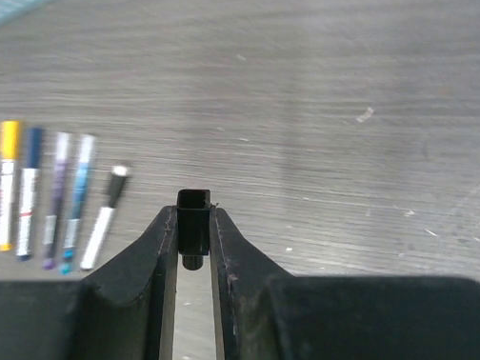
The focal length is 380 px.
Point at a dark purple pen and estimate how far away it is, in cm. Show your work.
Pixel: (61, 162)
Edges: (46, 269), (64, 133)
Size in the image = √((64 − 46)² + (269 − 133)²) = 137 px
Actual size ≈ 14.0 cm
Distance from the camera = focal length × actual size ÷ size in the image = 380 × 14.0 ÷ 137 = 38.8 cm
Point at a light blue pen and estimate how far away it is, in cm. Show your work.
Pixel: (86, 150)
Edges: (65, 273), (89, 135)
Size in the image = √((89 − 65)² + (273 − 135)²) = 140 px
Actual size ≈ 14.0 cm
Distance from the camera = focal length × actual size ÷ size in the image = 380 × 14.0 ÷ 140 = 38.0 cm
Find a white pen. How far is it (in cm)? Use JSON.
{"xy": [120, 172], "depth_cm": 33.1}
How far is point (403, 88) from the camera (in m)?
0.25
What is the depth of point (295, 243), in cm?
28.2
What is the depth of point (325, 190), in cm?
27.1
